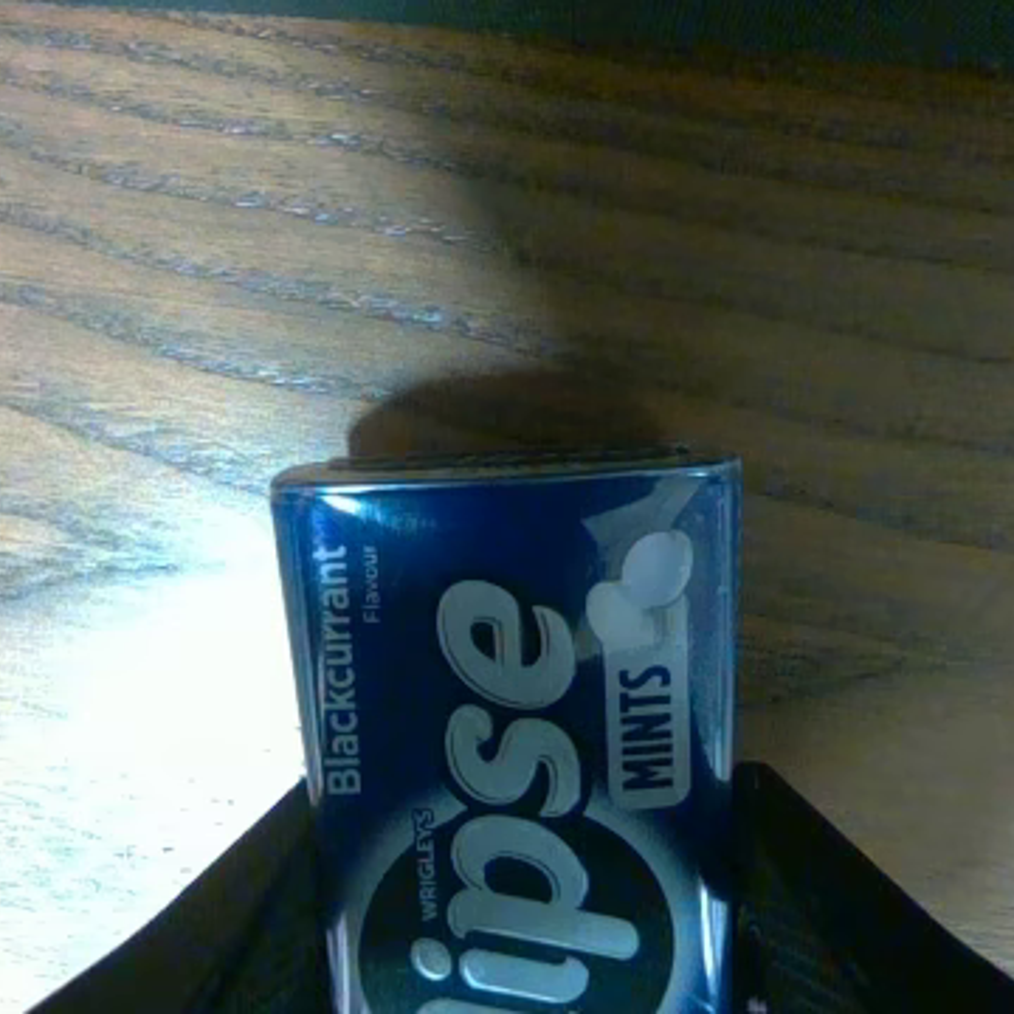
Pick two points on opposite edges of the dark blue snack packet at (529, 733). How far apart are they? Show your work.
Physical size ~ 3.5 cm
Endpoints: (305, 733), (730, 733)
Apparent size = 730 - 305 = 425 px
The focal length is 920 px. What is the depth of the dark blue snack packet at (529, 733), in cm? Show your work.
Distance from the camera = focal length * physical size / apparent size = 920 * 3.5 / 425 = 7.6 cm
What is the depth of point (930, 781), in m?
0.10
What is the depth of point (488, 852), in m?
0.08
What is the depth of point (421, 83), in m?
0.09
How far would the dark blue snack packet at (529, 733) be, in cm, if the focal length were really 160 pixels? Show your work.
Distance from the camera = focal length * physical size / apparent size = 160 * 3.5 / 425 = 1.3 cm
